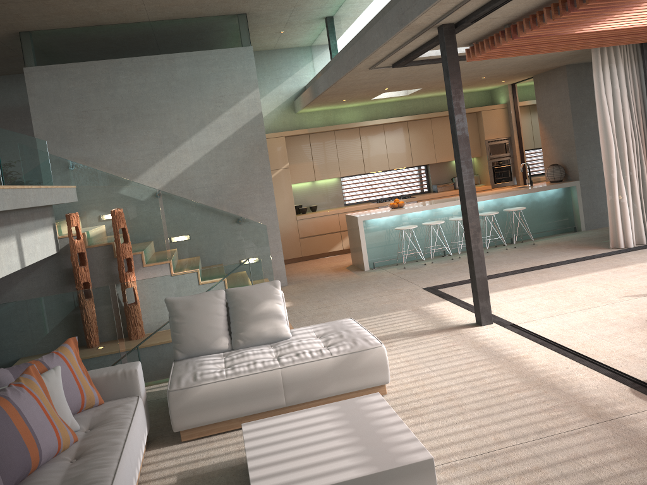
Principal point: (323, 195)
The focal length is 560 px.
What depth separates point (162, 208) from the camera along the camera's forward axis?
332 inches

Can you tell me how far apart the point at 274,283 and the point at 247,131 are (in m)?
4.39

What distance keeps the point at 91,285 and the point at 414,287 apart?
4.12m

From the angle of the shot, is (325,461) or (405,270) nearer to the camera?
(325,461)

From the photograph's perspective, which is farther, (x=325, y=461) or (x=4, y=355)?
(x=4, y=355)

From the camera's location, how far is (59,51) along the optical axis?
26.6 ft

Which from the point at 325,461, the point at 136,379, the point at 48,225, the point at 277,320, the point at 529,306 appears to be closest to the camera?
the point at 325,461

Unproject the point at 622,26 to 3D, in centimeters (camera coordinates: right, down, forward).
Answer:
(306, -174, 572)

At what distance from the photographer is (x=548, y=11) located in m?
5.05

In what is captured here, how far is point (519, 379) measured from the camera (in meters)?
4.13

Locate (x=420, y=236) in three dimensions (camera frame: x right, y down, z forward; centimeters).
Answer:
(165, 69, 947)

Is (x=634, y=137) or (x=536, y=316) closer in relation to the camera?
(x=536, y=316)

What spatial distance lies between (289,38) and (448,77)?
232 inches

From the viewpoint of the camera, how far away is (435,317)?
19.6 feet

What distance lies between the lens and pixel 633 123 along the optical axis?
8.06 meters

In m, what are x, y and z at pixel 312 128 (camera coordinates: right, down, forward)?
(-0.22, -1.32, 10.96)

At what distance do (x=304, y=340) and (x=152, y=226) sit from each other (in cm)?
340

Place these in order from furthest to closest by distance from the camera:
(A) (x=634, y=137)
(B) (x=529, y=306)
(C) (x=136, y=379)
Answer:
(A) (x=634, y=137), (B) (x=529, y=306), (C) (x=136, y=379)

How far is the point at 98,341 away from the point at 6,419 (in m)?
2.28

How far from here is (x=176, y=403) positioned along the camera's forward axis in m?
3.81

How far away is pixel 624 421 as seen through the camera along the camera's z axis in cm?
333

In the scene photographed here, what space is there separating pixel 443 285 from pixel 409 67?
2970mm

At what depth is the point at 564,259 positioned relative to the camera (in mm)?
7897
